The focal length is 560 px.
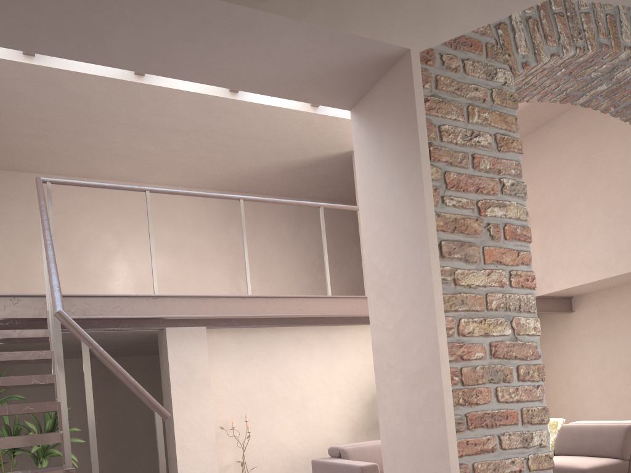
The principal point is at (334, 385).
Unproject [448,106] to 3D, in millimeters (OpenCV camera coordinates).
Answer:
(364, -893, 1788)

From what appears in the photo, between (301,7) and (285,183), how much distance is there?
6.60 metres

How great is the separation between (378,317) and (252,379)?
13.7 ft

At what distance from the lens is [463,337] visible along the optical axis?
1766 millimetres

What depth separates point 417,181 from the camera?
68.7 inches

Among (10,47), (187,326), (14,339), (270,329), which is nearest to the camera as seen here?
(10,47)

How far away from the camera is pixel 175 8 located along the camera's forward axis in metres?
1.47

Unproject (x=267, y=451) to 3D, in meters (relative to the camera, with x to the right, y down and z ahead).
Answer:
(-0.73, 0.72, 6.08)

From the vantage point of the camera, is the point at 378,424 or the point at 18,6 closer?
the point at 18,6

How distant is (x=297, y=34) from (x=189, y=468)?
4.50m

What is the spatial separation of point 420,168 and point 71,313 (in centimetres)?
379

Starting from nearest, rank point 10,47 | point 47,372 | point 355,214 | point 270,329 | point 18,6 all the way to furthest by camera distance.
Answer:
1. point 18,6
2. point 10,47
3. point 270,329
4. point 47,372
5. point 355,214

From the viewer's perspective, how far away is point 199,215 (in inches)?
305

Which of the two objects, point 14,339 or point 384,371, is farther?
point 14,339

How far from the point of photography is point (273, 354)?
6183 mm

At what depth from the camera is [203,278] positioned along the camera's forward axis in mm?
7722

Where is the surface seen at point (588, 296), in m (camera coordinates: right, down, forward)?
(3.28, -1.15, 7.19)

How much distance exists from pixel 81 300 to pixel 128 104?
2.24m

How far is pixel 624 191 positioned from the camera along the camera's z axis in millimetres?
5947

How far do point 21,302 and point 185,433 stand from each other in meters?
1.86

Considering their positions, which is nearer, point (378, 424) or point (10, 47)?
point (10, 47)

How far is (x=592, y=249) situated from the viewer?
6.33m

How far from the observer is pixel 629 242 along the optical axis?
5.94 m
